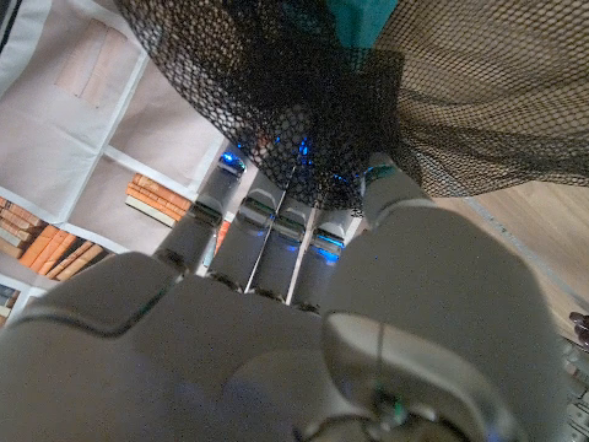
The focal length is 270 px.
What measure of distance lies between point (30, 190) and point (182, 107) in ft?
1.036

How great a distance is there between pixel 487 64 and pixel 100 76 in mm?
579

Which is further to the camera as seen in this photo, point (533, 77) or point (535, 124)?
point (535, 124)

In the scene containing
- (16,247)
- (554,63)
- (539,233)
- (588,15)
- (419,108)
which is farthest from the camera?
(16,247)

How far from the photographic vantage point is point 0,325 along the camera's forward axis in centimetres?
49.1

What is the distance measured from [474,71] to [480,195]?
203 mm

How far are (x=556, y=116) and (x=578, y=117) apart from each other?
0.011m

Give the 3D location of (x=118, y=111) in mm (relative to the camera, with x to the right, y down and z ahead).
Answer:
(-330, -189, 496)

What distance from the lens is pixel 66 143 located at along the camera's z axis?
1.583 ft

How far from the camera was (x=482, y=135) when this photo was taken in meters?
0.256

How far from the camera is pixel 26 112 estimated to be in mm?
462

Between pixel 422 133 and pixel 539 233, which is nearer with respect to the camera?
pixel 422 133

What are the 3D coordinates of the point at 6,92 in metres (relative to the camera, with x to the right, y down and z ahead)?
(-0.503, -0.207, 0.452)

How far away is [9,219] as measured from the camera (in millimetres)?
476

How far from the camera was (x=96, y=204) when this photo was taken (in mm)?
504

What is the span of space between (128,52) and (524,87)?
577 millimetres

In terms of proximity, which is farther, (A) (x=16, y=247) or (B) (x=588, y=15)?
(A) (x=16, y=247)

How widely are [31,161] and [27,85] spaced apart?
12.1cm

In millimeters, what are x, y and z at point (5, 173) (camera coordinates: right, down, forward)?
(-527, -80, 467)

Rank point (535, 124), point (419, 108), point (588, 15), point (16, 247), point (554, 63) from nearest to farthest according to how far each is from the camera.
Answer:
1. point (588, 15)
2. point (554, 63)
3. point (535, 124)
4. point (419, 108)
5. point (16, 247)

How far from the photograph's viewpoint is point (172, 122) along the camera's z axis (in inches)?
20.40

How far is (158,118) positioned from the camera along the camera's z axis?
512 millimetres

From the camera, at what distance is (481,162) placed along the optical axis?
10.80 inches
